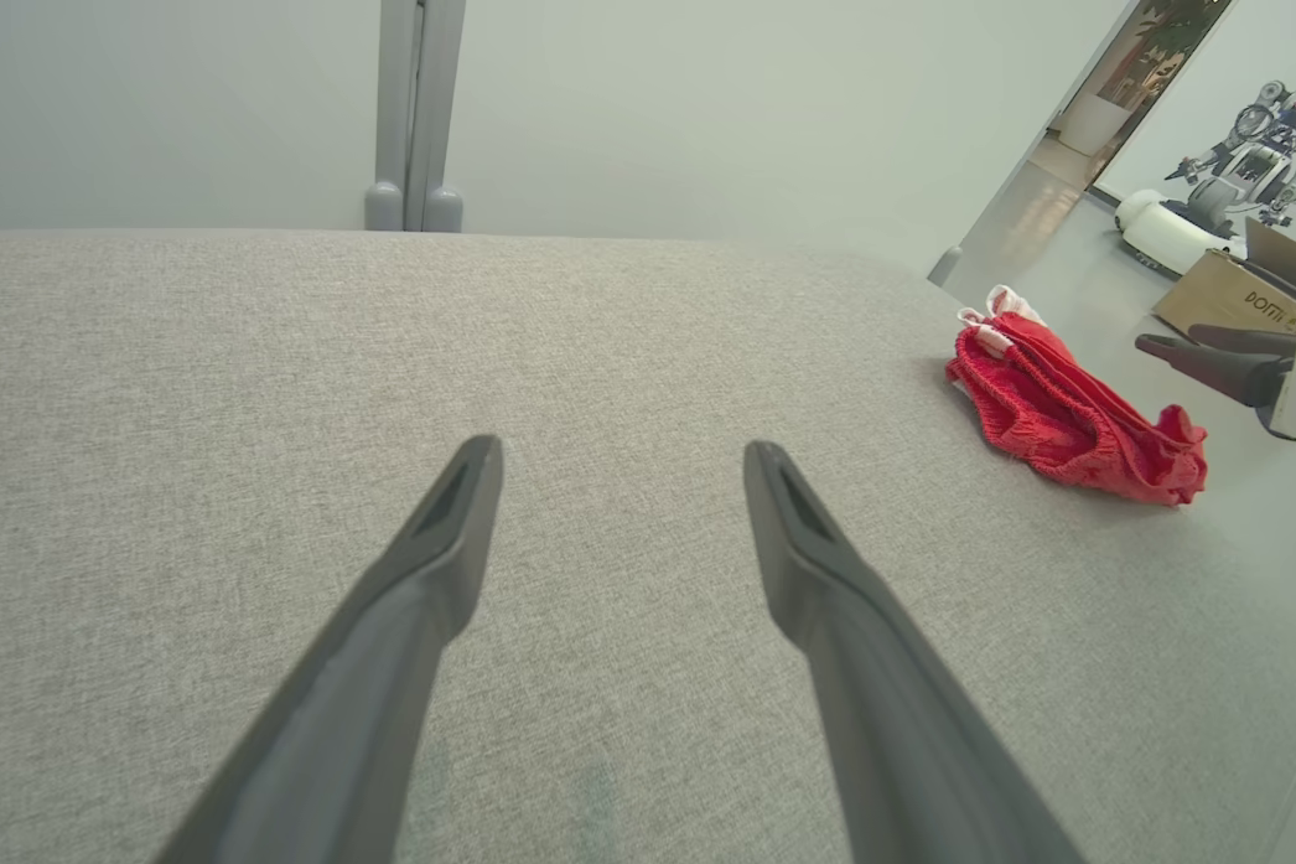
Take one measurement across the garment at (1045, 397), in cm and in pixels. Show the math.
True span ≈ 19.2 cm
Edge pixels: (956, 335), (1192, 500)
Span in the image = sqrt((1192 - 956)^2 + (500 - 335)^2) = 288 px
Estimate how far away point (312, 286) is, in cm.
29.6
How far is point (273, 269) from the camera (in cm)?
29.9
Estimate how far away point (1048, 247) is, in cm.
240.3
